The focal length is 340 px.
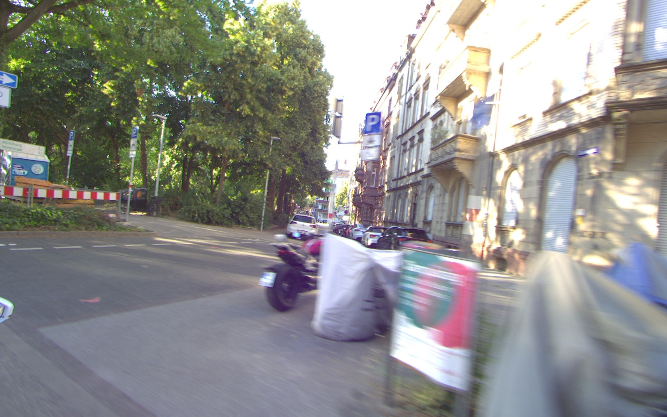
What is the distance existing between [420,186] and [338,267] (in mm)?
20154

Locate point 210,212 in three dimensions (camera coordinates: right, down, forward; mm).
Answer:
(-6191, -239, 16989)

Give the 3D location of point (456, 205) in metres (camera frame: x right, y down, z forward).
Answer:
(6.04, -0.60, 17.08)

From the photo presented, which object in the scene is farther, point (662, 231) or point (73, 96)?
point (73, 96)

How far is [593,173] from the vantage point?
8.89 m

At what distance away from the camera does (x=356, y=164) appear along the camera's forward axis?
60852mm

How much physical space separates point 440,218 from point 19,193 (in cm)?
1736

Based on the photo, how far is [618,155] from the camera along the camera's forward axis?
8266mm

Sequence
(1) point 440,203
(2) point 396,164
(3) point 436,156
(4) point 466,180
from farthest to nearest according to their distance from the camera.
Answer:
1. (2) point 396,164
2. (1) point 440,203
3. (3) point 436,156
4. (4) point 466,180

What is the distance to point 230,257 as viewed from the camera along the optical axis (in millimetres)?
8739

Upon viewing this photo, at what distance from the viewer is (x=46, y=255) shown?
6.52 metres

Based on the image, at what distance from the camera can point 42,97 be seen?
2018 centimetres

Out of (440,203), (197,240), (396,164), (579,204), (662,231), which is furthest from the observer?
(396,164)

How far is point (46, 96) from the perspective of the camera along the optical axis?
2056 centimetres

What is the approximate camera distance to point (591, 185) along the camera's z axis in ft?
29.1

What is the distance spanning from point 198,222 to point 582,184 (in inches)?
597

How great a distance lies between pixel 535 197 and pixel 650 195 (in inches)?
125

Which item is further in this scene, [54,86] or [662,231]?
[54,86]

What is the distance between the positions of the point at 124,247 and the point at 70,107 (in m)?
20.7

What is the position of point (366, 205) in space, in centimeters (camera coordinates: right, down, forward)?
(380, -150, 4178)

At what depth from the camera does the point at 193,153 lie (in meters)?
23.3

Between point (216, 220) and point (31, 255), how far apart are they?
1059 centimetres

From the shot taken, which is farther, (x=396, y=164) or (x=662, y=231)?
(x=396, y=164)
